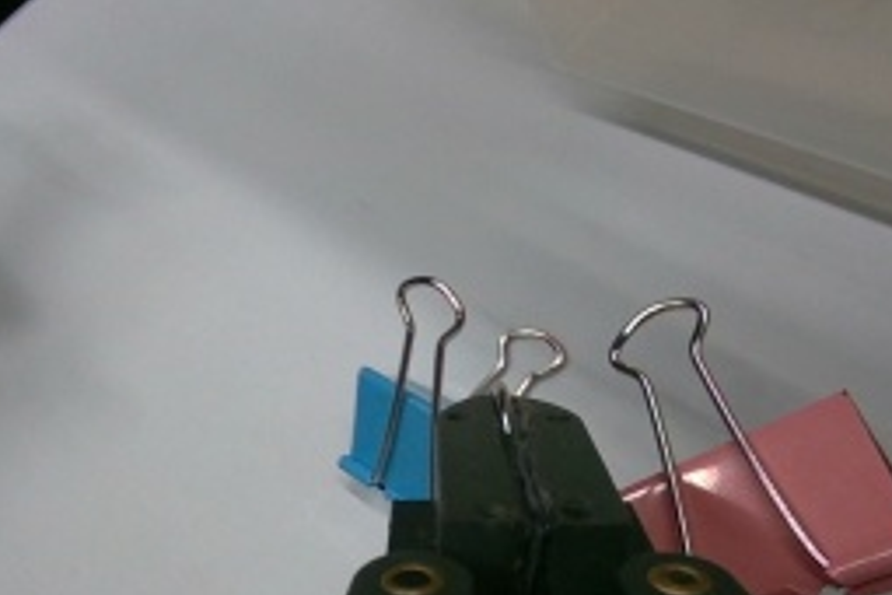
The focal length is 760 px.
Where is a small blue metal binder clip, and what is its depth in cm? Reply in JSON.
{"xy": [386, 460], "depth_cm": 17.1}
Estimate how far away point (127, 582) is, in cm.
19.8
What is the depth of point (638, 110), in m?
0.212
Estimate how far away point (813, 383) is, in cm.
15.5
